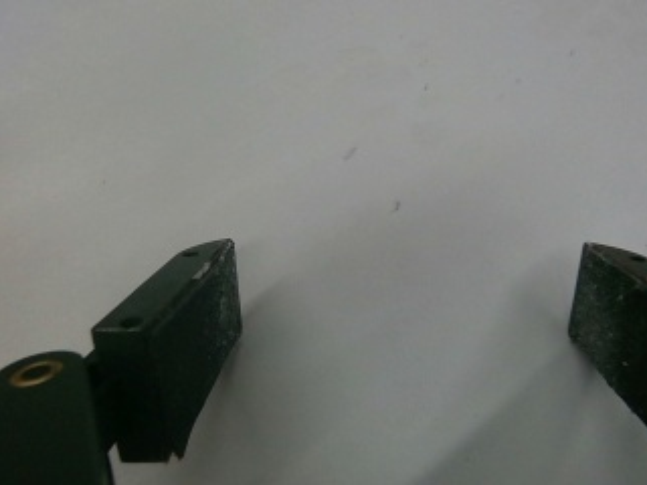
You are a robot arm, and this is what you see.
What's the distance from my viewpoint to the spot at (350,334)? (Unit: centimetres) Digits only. 10.1
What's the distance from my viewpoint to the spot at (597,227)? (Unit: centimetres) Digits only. 11.0
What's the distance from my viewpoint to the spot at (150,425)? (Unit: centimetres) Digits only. 6.4
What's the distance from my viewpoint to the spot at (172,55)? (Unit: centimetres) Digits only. 15.2
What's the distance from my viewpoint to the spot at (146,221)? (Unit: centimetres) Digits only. 12.1
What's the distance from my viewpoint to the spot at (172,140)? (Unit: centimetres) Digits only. 13.4
